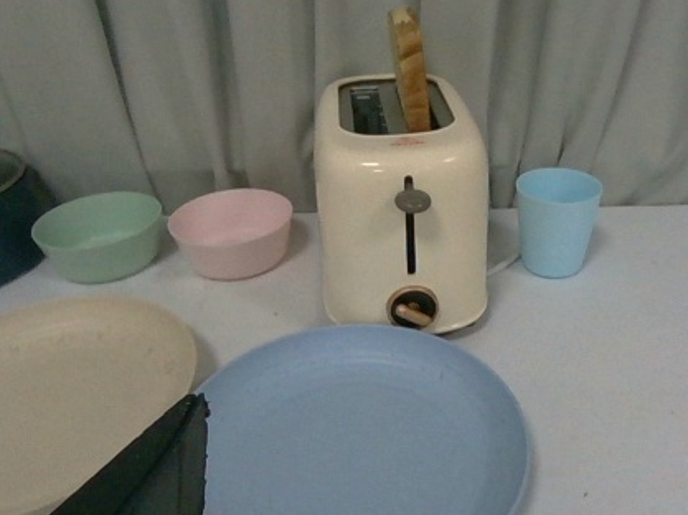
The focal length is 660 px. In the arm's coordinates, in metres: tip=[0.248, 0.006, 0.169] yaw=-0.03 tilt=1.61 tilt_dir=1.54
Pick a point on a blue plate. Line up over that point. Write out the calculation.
Blue plate: at (363, 459)
Spot straight below the gripper: below the image
Gap right in the image ≈ -0.036 m
Gap up in the image ≈ 0.231 m
Image right, in the arm's axes = (cos(yaw), sin(yaw)) = (cos(-0.03), sin(-0.03)) = (1.000, -0.030)
Image up, in the arm's axes = (-sin(yaw), cos(yaw)) = (0.030, 1.000)
Move = gap right × image right + gap up × image up = -0.036 × (1.000, -0.030) + 0.231 × (0.030, 1.000) = (-0.029, 0.232) m
Goal = tip + move = (0.248, 0.006) + (-0.029, 0.232) = (0.219, 0.238) m
Length of the move = √((-0.029)² + 0.232²) = 0.234 m
Lined up already (within 0.02 m)? 0.234 ≥ 0.02, so no
